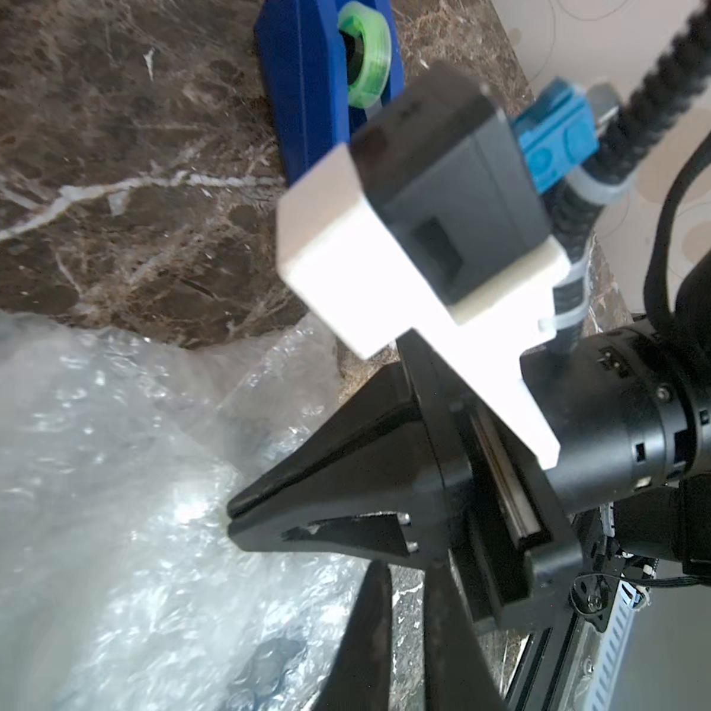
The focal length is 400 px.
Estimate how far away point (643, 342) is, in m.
0.141
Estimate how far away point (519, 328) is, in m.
0.082
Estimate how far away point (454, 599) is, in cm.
7.9
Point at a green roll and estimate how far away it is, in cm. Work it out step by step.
Position in the image: (364, 56)
Edge pixels: (346, 57), (392, 50)
Apparent size = √((392 - 346)² + (57 - 50)²) = 47 px
True size ≈ 2.4 cm
Depth = focal length · true size / apparent size = 400 · 2.4 / 47 = 20.4 cm
